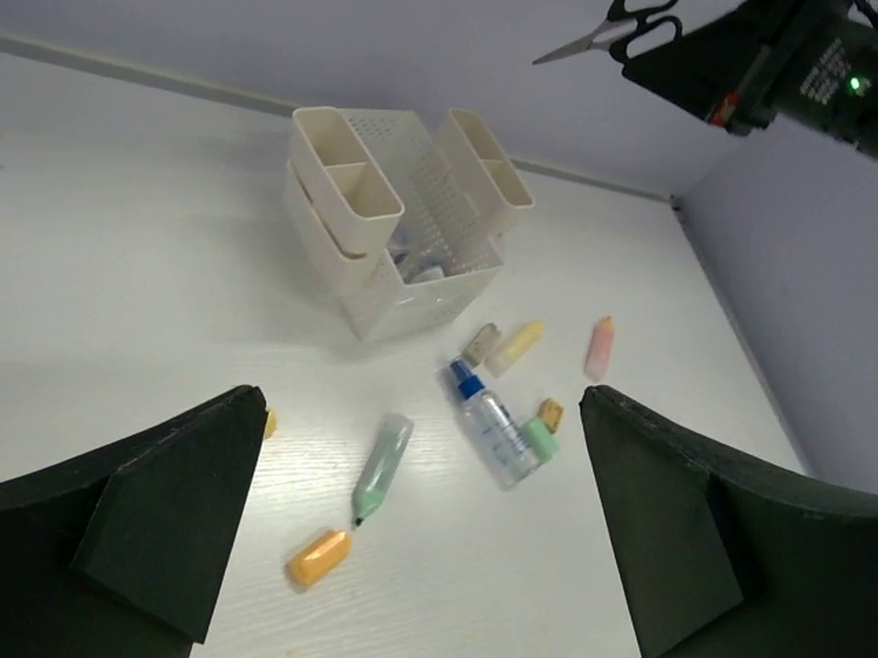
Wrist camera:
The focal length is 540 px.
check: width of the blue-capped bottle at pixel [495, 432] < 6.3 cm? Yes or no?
yes

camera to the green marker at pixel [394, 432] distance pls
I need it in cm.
approx. 47.0 cm

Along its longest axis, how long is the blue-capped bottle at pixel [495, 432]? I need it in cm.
approx. 12.8 cm

